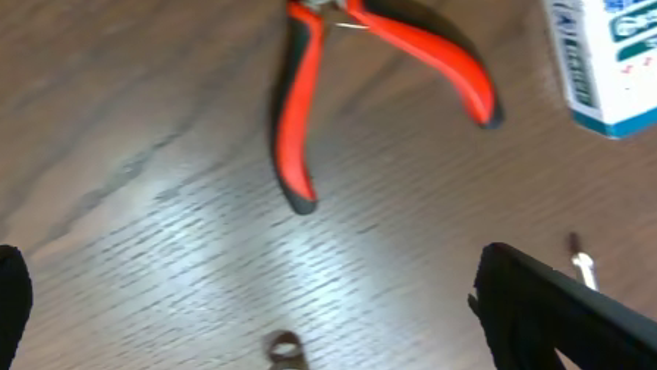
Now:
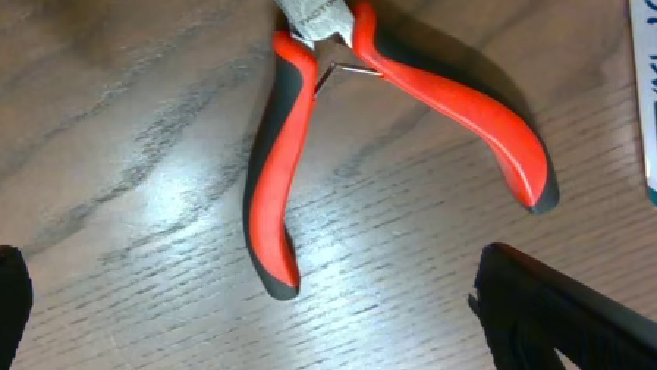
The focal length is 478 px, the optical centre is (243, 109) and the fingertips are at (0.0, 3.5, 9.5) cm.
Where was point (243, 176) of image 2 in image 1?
[268, 121]
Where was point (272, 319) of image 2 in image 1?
[295, 242]
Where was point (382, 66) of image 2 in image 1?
[368, 20]
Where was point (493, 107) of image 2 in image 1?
[451, 49]
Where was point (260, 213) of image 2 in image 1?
[285, 144]
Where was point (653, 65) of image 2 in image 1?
[556, 11]
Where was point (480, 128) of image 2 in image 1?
[443, 64]
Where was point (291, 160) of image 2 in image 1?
[307, 96]
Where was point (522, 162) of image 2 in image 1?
[476, 90]
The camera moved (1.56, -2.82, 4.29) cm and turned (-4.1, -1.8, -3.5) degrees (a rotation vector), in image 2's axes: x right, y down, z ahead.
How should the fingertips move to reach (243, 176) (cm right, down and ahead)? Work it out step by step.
Same point in image 1: (268, 121)
Lens distortion: small
Corrected for the turn = (268, 121) rotated by (4.1, 1.8, 3.5) degrees = (283, 89)
Parallax in y = 89 - 176 = -87 px
Pixels from centre = 89 - 109 = -20 px
Depth = (focal length * move down - pixels from centre * move ahead) / parallax = (478 * (-2.82) - (-20) * 4.29) / (-87) = (-1347.96 - (-85.8)) / (-87) = -1262.16 / (-87) = 14.5 cm
Right of the camera = (x - centre x) * depth / focal length = (243 - 243) * 14.5 / 478 = 0.0 cm
Down from the camera = (y - centre y) * depth / focal length = (176 - 109) * 14.5 / 478 = 2.0 cm
Offset = (right, down, depth) - fingertips = (0.0, 2.0, 14.5) - (0.0, 3.5, 9.5) = (0.0, -1.5, 5.0) cm
Between the fingers? no
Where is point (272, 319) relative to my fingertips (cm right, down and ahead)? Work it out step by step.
Same point in image 1: (295, 242)
Lens distortion: small
Corrected for the turn = (295, 242) rotated by (4.1, 1.8, 3.5) degrees = (302, 210)
Parallax in y = 210 - 319 = -109 px
Pixels from centre = 210 - 109 = 101 px
Depth = (focal length * move down - pixels from centre * move ahead) / parallax = (478 * (-2.82) - 101 * 4.29) / (-109) = (-1347.96 - 433.29) / (-109) = -1781.25 / (-109) = 16.3 cm
Right of the camera = (x - centre x) * depth / focal length = (272 - 243) * 16.3 / 478 = 1.0 cm
Down from the camera = (y - centre y) * depth / focal length = (319 - 109) * 16.3 / 478 = 7.2 cm
Offset = (right, down, depth) - fingertips = (1.0, 7.2, 16.3) - (0.0, 3.5, 9.5) = (1.0, 3.7, 6.8) cm
Between the fingers? no
